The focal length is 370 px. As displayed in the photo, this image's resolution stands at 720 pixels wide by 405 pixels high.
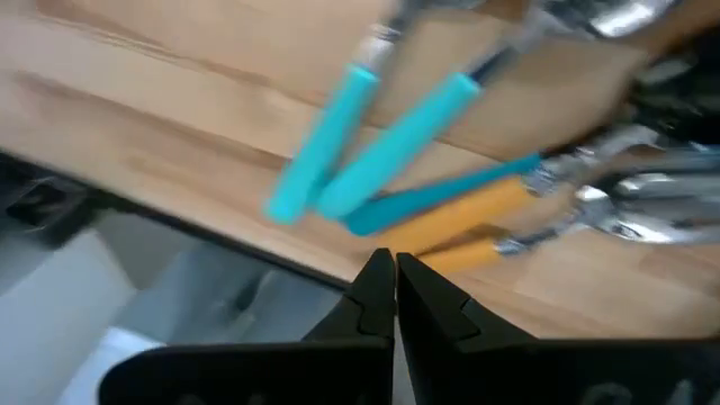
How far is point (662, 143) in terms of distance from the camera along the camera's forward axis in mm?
114

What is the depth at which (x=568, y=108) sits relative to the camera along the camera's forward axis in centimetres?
12.4

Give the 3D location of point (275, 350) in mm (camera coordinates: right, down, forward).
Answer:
(-9, 14, 35)

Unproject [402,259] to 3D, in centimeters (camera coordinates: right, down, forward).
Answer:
(0.9, 1.5, 9.8)

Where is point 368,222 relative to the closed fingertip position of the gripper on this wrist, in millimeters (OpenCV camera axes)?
(-10, -7, 92)

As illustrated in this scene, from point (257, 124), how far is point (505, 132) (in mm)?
119

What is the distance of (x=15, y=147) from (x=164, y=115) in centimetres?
20.4

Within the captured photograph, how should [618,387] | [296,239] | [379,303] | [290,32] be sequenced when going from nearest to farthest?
[618,387] → [379,303] → [290,32] → [296,239]

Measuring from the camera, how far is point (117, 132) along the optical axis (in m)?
0.236

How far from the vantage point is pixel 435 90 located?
0.444 feet

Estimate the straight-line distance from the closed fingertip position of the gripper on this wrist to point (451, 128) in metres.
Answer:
0.064

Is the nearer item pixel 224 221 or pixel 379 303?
pixel 379 303

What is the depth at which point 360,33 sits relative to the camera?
5.29 inches

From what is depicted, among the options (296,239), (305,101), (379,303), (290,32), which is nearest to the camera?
(379,303)

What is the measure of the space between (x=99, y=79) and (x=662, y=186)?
274 mm

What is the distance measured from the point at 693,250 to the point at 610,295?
45 mm

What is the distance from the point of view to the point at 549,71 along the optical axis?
118mm

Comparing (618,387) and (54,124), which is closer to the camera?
(618,387)

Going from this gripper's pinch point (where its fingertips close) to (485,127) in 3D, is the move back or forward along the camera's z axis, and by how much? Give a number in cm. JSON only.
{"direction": "forward", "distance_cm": 3.1}

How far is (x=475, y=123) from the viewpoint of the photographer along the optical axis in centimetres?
14.0

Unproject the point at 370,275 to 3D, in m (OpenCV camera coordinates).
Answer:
(0.001, 0.017, 0.085)

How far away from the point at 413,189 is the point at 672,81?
10.1cm

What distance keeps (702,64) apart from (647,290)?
11.1cm

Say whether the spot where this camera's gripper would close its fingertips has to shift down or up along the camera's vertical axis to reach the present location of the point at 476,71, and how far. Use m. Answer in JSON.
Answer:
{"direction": "up", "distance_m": 0.063}

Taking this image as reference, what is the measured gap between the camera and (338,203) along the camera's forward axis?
0.616ft

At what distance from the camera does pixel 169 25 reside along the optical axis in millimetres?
163
